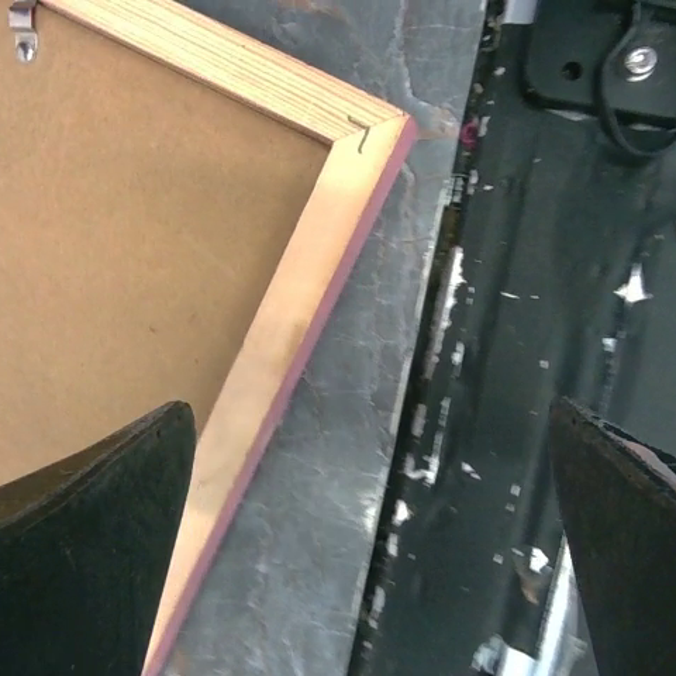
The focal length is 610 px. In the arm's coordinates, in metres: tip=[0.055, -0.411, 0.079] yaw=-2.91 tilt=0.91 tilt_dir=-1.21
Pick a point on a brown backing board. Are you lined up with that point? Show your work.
Brown backing board: pixel (24, 255)
Where the gripper would land if it went straight down: (403, 396)
Gap right in the picture ≈ -0.144 m
Gap up in the picture ≈ 0.053 m
Picture right, in the arm's axes = (cos(yaw), sin(yaw)) = (cos(-2.91), sin(-2.91)) = (-0.973, -0.230)
Picture up, in the arm's axes = (-sin(yaw), cos(yaw)) = (0.230, -0.973)
Move = gap right × picture right + gap up × picture up = -0.144 × (-0.973, -0.230) + 0.053 × (0.230, -0.973) = (0.152, -0.018) m
Goal = tip + move = (0.055, -0.411) + (0.152, -0.018) = (0.207, -0.429) m
Distance to move = √(0.152² + (-0.018)²) = 0.153 m
Lined up (within 0.02 m)? 0.153 ≥ 0.02, so no
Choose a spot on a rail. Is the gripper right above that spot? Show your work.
Rail: pixel (616, 282)
Where the gripper would land if it went straight down: (403, 396)
Gap right in the picture ≈ 0.072 m
Gap up in the picture ≈ 0.038 m
Picture right, in the arm's axes = (cos(yaw), sin(yaw)) = (cos(-2.91), sin(-2.91)) = (-0.973, -0.230)
Picture up, in the arm's axes = (-sin(yaw), cos(yaw)) = (0.230, -0.973)
Move = gap right × picture right + gap up × picture up = 0.072 × (-0.973, -0.230) + 0.038 × (0.230, -0.973) = (-0.061, -0.054) m
Goal = tip + move = (0.055, -0.411) + (-0.061, -0.054) = (-0.006, -0.465) m
Distance to move = √((-0.061)² + (-0.054)²) = 0.081 m
Lined up (within 0.02 m)? 0.081 ≥ 0.02, so no
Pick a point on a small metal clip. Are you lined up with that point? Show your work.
Small metal clip: pixel (23, 28)
Where the gripper would land if it went straight down: (403, 396)
Gap right in the picture ≈ -0.139 m
Gap up in the picture ≈ 0.138 m
Picture right, in the arm's axes = (cos(yaw), sin(yaw)) = (cos(-2.91), sin(-2.91)) = (-0.973, -0.230)
Picture up, in the arm's axes = (-sin(yaw), cos(yaw)) = (0.230, -0.973)
Move = gap right × picture right + gap up × picture up = -0.139 × (-0.973, -0.230) + 0.138 × (0.230, -0.973) = (0.167, -0.102) m
Goal = tip + move = (0.055, -0.411) + (0.167, -0.102) = (0.222, -0.513) m
Distance to move = √(0.167² + (-0.102)²) = 0.196 m
Lined up (within 0.02 m)? 0.196 ≥ 0.02, so no
